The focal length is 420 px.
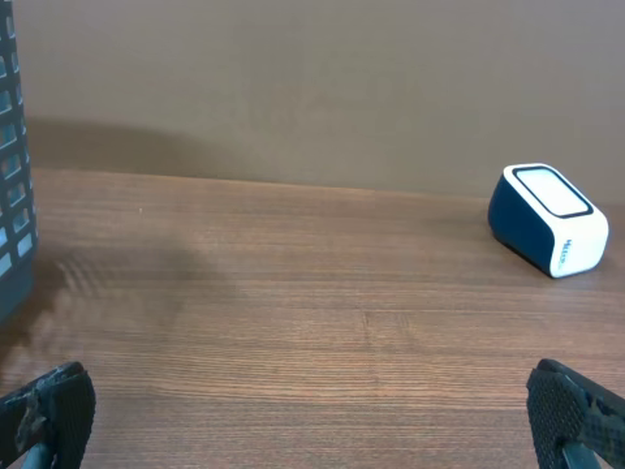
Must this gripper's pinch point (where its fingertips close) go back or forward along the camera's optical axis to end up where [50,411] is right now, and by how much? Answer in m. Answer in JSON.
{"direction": "back", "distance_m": 0.017}

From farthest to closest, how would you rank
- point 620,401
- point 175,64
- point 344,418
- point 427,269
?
point 175,64, point 427,269, point 344,418, point 620,401

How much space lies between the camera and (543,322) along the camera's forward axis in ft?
1.288

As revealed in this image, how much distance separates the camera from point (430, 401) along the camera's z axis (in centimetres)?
30.2

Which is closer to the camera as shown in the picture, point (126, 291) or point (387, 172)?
point (126, 291)

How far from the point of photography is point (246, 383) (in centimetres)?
30.2

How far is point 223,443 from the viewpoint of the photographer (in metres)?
0.261

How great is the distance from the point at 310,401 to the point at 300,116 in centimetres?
40.5

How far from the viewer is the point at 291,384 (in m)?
0.304

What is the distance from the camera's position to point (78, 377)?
86 mm

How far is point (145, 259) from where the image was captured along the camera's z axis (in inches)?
16.69

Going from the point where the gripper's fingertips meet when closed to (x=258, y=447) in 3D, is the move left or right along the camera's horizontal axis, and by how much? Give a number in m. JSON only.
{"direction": "left", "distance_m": 0.033}

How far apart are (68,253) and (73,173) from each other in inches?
8.47

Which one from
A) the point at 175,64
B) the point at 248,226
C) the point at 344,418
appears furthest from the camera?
the point at 175,64

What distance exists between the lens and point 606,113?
0.586 meters

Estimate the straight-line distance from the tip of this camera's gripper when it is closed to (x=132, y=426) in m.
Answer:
0.222

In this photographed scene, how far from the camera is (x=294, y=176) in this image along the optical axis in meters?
0.630

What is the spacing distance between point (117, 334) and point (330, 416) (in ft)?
0.585

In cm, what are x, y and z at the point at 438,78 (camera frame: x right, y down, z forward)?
(16.7, -20.7, 56.1)

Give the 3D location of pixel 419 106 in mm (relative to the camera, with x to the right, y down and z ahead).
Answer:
(148, -176, 580)

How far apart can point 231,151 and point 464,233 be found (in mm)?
340

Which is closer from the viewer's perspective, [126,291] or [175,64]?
[126,291]

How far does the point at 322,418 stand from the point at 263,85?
43.4 cm

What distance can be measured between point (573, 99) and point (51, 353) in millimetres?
672

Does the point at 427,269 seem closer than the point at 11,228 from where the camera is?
No

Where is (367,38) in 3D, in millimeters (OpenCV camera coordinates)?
(70, -249, 535)

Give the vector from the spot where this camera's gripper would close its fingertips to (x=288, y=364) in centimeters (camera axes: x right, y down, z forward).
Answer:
(-1.8, 6.5, 22.6)
